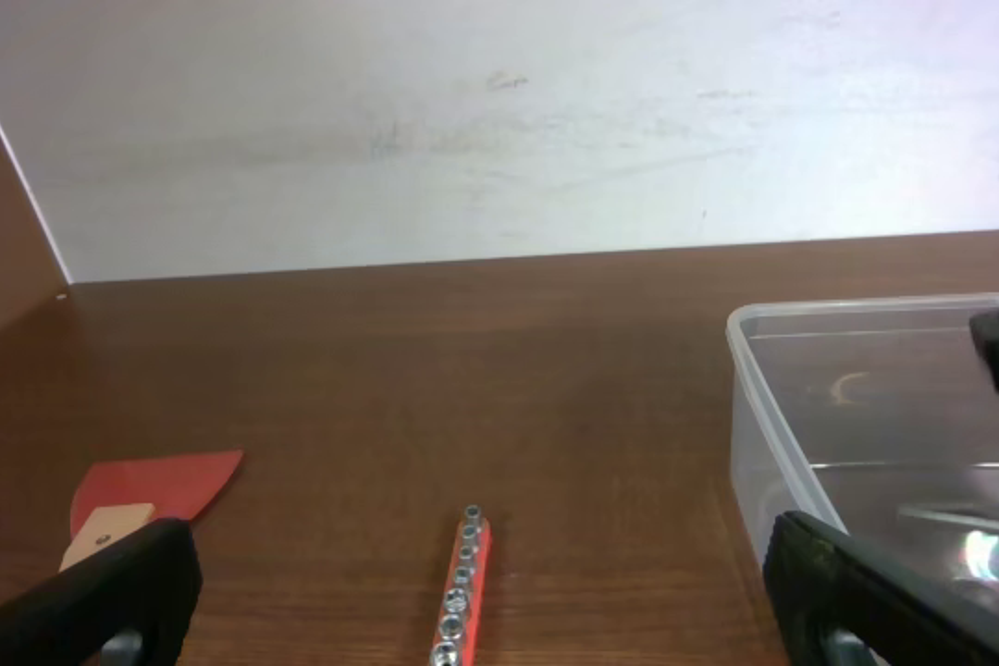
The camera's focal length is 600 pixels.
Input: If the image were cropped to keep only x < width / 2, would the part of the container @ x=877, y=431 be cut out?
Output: yes
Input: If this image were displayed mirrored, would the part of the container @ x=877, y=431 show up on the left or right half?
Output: left
